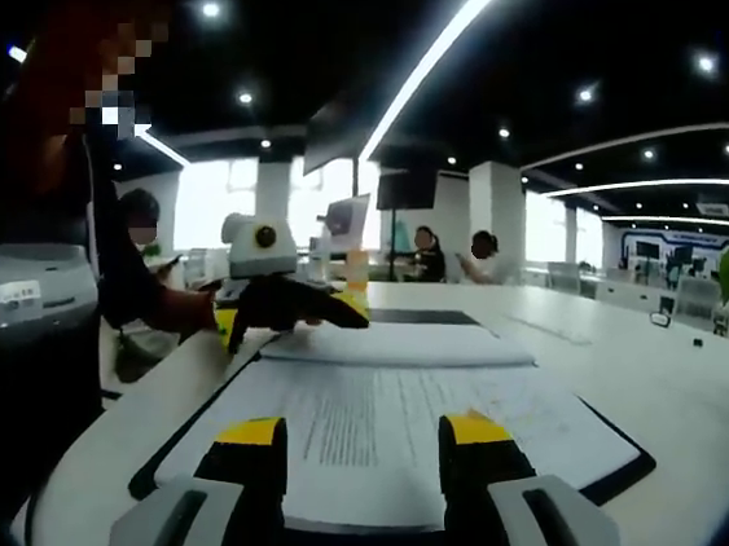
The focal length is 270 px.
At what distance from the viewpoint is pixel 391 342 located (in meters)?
0.341

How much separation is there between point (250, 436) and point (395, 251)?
218.3 cm

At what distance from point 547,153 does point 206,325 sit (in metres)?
5.068

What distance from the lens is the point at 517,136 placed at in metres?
3.371

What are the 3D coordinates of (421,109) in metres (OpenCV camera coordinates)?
(0.769, -2.241, 3.204)

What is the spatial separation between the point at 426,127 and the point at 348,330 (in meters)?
4.098

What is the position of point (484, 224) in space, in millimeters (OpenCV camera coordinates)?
(1994, -828, 4214)

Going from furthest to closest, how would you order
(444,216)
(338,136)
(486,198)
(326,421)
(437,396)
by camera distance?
(444,216)
(486,198)
(338,136)
(437,396)
(326,421)

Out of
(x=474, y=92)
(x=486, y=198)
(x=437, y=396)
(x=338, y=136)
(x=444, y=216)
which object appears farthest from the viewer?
(x=444, y=216)

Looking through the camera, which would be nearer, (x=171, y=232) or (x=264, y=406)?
(x=264, y=406)

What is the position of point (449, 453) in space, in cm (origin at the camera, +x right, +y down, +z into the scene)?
(3.0, 6.3, 7.8)

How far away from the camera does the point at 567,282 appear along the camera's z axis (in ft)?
7.705

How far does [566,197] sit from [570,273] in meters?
3.818

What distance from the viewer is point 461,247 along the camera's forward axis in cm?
490.2

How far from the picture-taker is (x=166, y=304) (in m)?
0.388

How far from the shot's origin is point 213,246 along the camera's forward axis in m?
4.371

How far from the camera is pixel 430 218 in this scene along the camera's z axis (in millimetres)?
4846

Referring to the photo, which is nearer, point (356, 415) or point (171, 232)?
point (356, 415)

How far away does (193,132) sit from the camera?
333.1cm

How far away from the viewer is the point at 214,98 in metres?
2.663

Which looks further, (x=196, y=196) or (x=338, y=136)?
(x=196, y=196)

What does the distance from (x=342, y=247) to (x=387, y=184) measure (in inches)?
54.03

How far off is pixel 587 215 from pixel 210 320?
7152 mm
